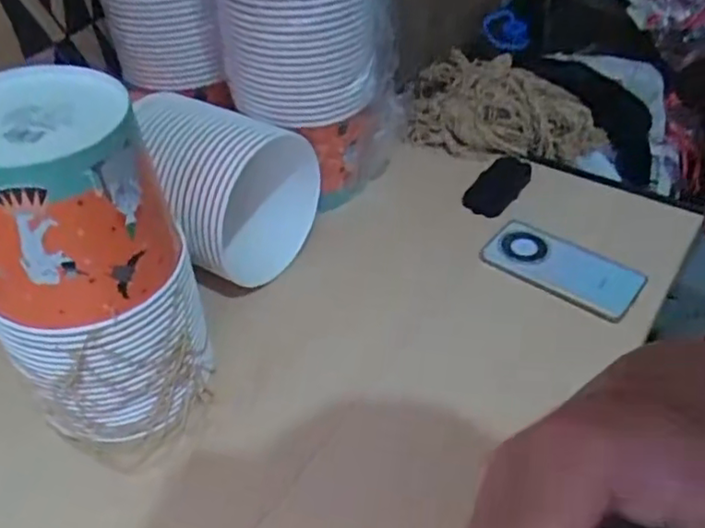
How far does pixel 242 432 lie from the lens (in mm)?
580

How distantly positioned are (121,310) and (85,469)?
0.546 feet

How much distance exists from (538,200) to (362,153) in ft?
0.750

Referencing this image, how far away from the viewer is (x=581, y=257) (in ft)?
2.405

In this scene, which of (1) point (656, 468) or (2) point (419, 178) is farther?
(2) point (419, 178)

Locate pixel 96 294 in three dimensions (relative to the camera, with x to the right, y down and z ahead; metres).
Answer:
(-0.184, 0.022, 0.462)

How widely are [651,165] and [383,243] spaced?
649 mm

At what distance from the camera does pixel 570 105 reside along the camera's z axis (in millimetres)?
950

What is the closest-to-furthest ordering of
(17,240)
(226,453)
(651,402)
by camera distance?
(651,402) → (17,240) → (226,453)

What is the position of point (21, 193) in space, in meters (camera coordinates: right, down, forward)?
(-0.207, -0.044, 0.405)

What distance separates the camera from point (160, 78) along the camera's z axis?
2.532ft

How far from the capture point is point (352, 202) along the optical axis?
32.11 inches

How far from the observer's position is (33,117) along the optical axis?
453mm

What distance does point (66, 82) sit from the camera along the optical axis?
479 millimetres

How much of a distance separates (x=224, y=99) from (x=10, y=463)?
1.475 ft

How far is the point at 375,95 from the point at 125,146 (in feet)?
1.236

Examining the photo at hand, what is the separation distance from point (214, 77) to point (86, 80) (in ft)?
0.921

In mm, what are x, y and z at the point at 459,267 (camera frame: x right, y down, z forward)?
(137, 5, 831)

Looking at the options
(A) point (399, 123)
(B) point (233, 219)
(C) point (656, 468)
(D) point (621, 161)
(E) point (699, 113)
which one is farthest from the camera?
(E) point (699, 113)

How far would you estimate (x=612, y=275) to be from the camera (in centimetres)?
70.0

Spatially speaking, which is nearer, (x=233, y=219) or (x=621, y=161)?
(x=233, y=219)

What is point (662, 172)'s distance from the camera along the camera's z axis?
1.206m

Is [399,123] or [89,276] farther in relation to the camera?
[399,123]
